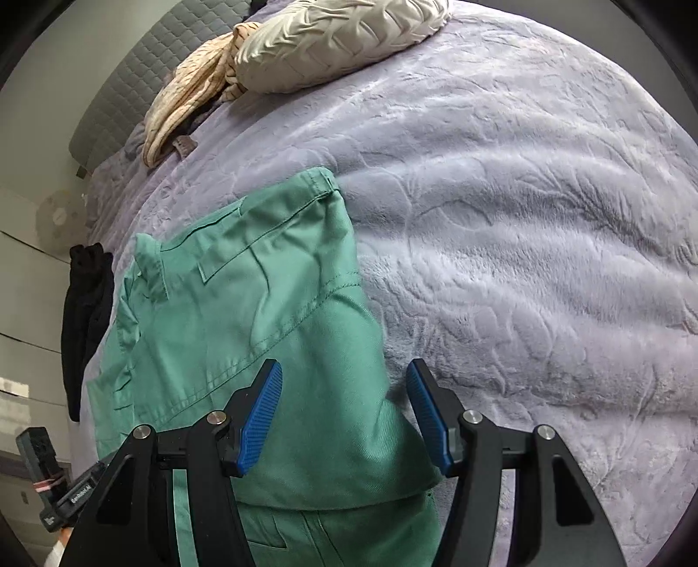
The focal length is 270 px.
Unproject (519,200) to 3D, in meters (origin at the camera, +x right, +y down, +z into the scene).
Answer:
(0.100, -0.053, 0.119)

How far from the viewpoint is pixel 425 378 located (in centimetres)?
9.7

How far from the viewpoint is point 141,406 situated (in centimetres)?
21.4

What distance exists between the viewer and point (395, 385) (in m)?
0.12

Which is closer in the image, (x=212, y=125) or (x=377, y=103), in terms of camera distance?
(x=377, y=103)

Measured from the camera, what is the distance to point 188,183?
340mm

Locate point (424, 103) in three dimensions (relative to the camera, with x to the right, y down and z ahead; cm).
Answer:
(6.8, -15.5, 16.8)

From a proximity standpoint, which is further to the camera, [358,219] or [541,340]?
[358,219]

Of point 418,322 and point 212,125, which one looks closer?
point 418,322

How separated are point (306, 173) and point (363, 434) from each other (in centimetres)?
16.6

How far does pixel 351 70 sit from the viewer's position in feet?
0.80

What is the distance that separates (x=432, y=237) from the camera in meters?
0.14

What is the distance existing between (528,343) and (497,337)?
0.02 meters

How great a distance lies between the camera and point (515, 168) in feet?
0.40

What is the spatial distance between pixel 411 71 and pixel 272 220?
0.21m

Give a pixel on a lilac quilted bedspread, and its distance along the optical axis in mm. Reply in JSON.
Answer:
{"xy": [523, 261], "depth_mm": 112}

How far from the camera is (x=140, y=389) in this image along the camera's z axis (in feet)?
0.72

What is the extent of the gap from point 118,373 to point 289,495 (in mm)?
322
